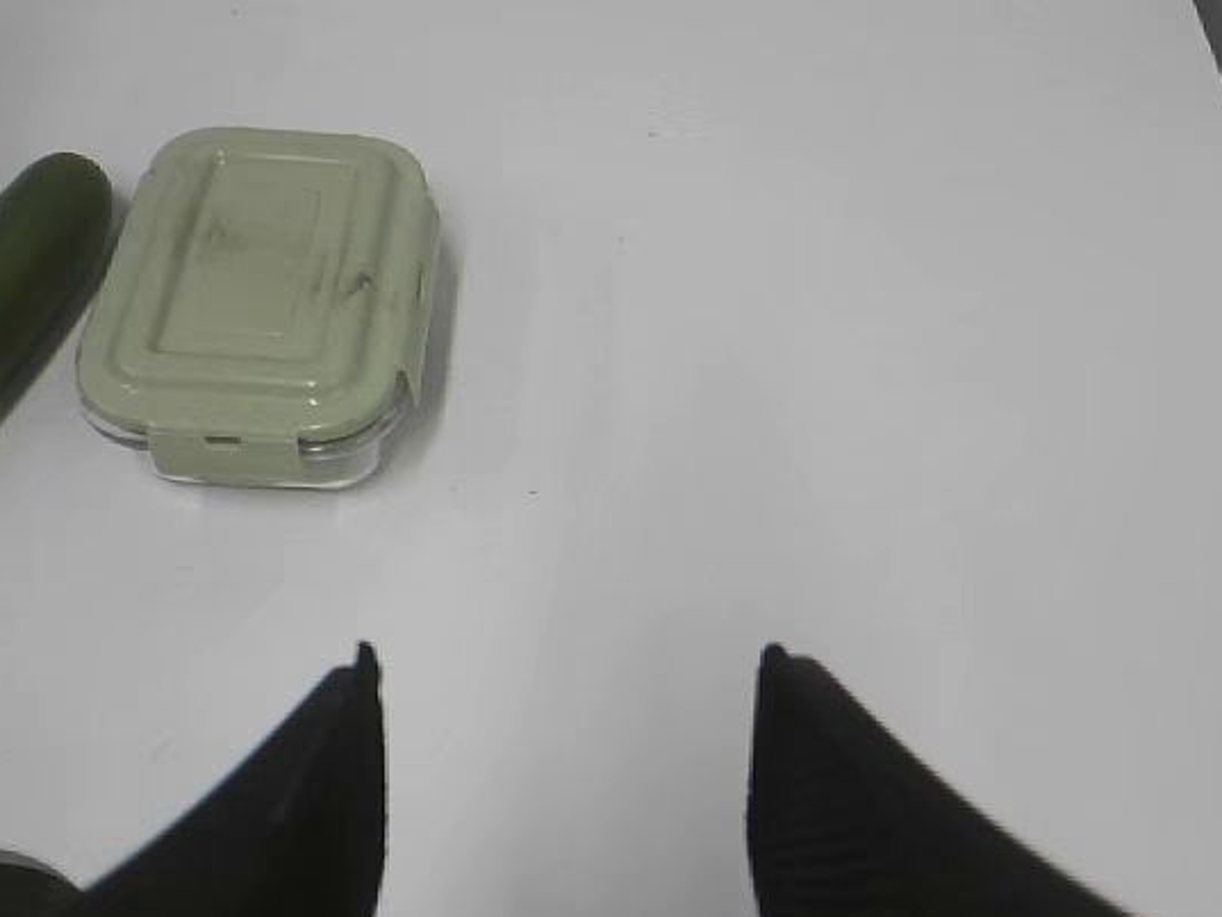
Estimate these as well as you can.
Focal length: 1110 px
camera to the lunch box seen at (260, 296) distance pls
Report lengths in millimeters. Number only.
363
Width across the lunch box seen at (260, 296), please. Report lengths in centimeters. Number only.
10.6
